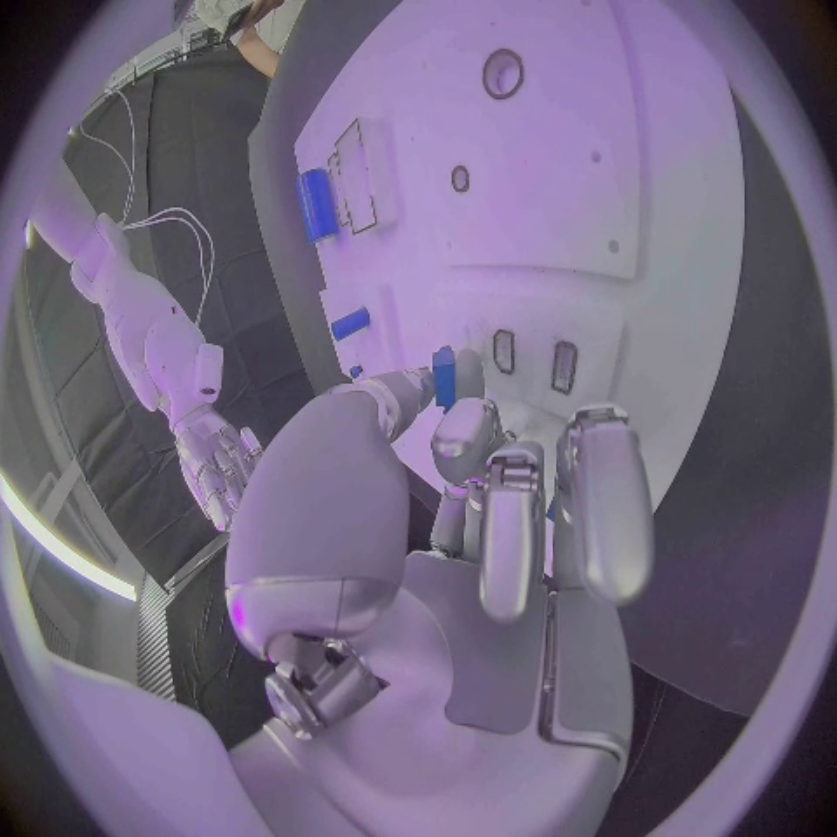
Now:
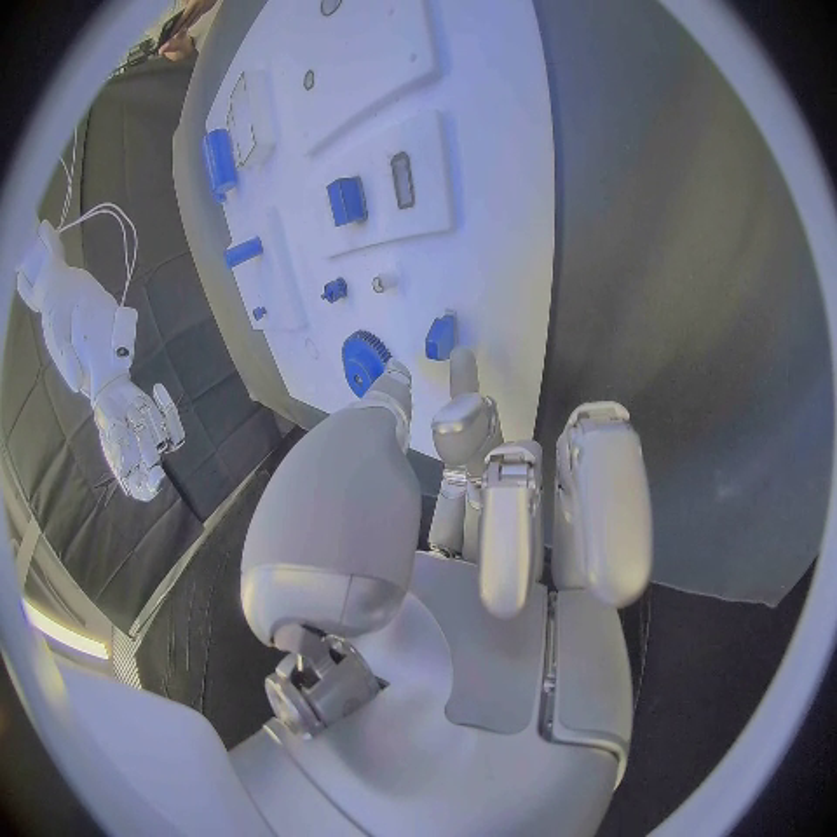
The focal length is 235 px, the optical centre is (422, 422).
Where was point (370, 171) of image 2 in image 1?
[529, 332]
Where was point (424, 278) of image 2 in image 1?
[557, 443]
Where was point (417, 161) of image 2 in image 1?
[586, 357]
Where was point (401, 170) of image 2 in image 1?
[567, 355]
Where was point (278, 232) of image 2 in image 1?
[391, 312]
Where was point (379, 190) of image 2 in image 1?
[535, 356]
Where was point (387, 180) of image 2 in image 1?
[548, 353]
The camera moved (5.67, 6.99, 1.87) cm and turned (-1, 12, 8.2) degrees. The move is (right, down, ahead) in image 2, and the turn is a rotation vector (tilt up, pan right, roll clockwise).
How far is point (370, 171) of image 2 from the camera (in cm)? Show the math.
Same point in image 1: (529, 332)
Lens distortion: too large to triangulate
Depth ≈ 10.6 cm
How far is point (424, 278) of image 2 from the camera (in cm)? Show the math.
Same point in image 1: (557, 443)
Lens distortion: too large to triangulate
Depth ≈ 13.7 cm
